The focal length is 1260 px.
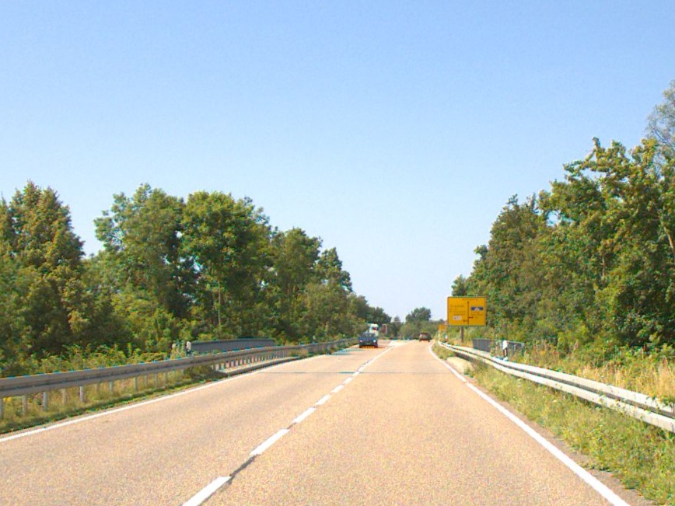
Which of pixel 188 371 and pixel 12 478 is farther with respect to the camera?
pixel 188 371

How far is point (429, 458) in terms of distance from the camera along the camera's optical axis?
14955 mm

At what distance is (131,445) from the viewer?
16.8 m

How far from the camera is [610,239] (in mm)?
36897

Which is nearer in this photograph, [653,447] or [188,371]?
[653,447]

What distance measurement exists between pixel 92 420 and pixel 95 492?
1030 cm

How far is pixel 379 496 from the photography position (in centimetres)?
1150

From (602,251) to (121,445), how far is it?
23.1 metres

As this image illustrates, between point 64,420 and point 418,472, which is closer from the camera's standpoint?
point 418,472

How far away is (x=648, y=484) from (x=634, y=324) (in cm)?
2812

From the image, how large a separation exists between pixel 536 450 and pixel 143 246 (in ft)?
220

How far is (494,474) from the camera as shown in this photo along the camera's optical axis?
13.1 meters

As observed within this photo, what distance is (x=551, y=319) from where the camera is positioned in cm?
7331

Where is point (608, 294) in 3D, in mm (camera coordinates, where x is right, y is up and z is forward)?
(8639, -1266, 39561)

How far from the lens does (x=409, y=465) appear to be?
46.3 feet

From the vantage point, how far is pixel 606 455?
1407cm

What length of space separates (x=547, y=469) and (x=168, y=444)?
560 cm

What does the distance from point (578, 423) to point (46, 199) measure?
5521 cm

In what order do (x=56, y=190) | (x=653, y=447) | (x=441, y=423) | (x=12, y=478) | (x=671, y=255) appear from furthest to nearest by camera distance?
(x=56, y=190) > (x=671, y=255) > (x=441, y=423) > (x=12, y=478) > (x=653, y=447)

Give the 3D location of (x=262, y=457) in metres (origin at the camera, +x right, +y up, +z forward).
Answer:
(-0.89, -2.33, 15.03)

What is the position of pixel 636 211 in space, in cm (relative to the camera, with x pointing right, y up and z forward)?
(844, 113, 3503)

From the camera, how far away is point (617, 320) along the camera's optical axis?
3964cm

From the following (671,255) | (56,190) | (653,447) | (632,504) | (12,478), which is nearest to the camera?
(632,504)
